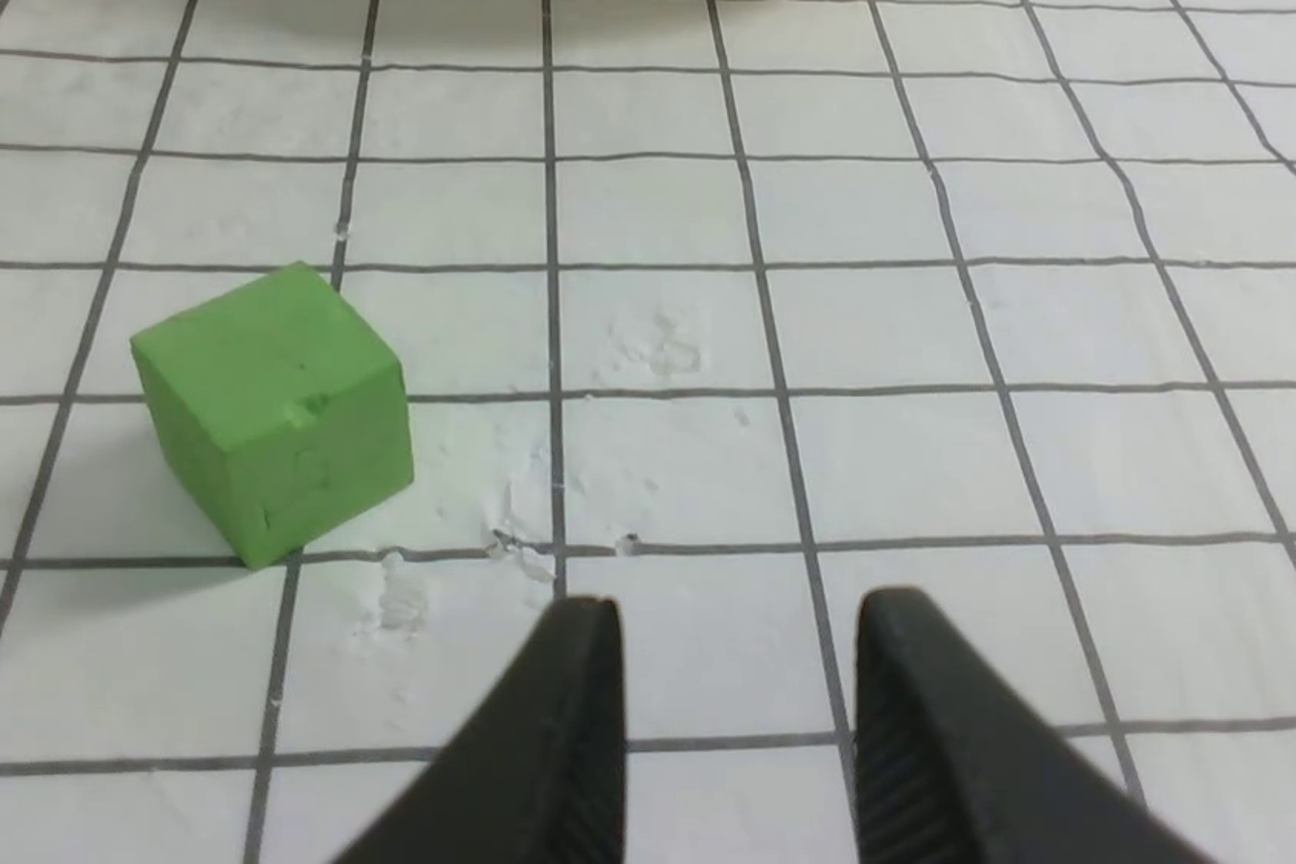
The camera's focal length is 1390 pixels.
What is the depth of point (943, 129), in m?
0.37
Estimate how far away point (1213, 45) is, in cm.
41.0
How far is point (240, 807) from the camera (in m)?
0.22
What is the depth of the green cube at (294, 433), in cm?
25.0
